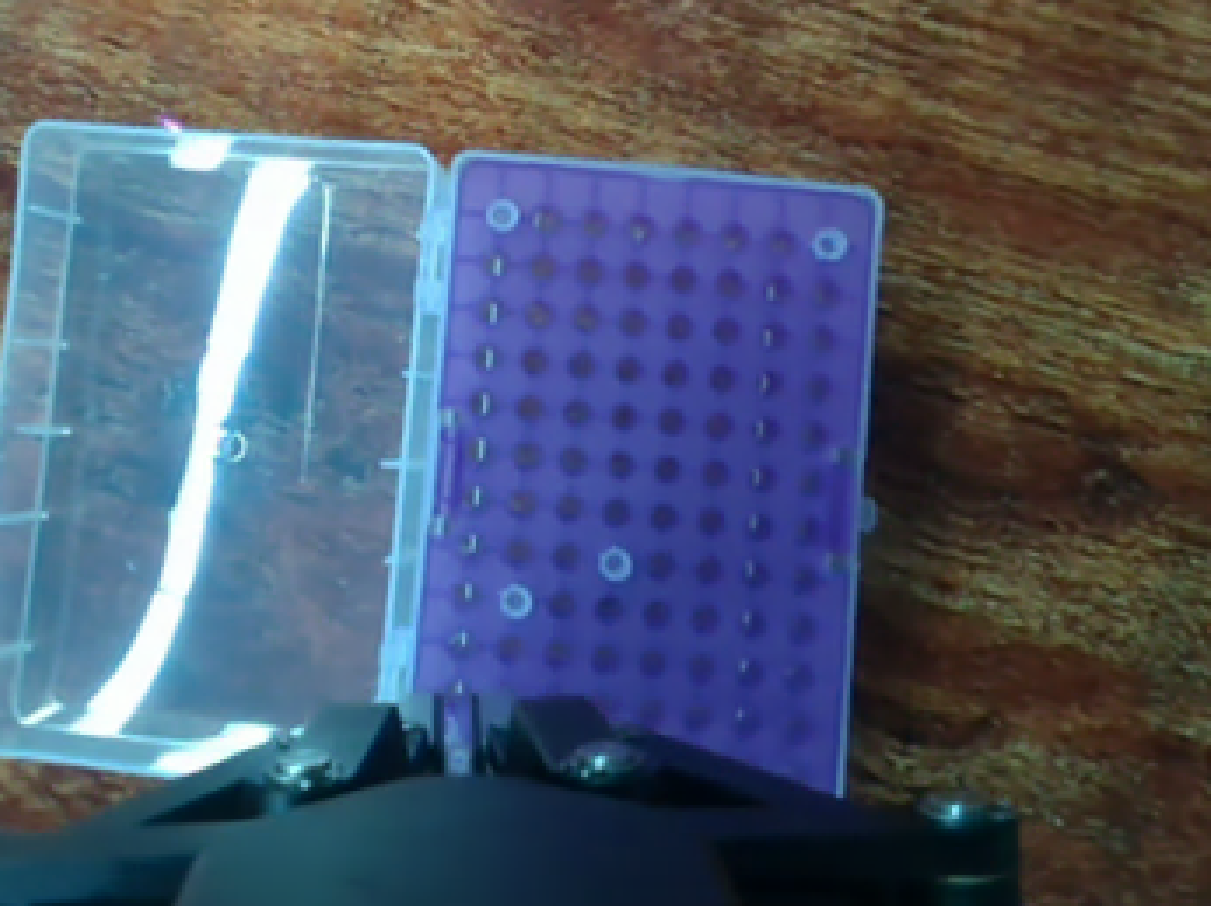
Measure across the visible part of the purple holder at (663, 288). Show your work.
Physical span: about 7.9 cm
Edges: (439, 453), (861, 489)
Span in the image = sqrt((861 - 439)^2 + (489 - 453)^2) = 424 px
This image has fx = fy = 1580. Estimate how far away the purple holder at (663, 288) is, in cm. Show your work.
Depth = focal length * physical span / span in the image = 1580 * 7.9 / 424 = 29.4 cm
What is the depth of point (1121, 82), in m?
0.35
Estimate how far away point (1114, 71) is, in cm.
34.8
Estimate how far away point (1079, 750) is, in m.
0.34
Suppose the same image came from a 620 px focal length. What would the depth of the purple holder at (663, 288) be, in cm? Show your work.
Depth = focal length * physical span / span in the image = 620 * 7.9 / 424 = 11.6 cm
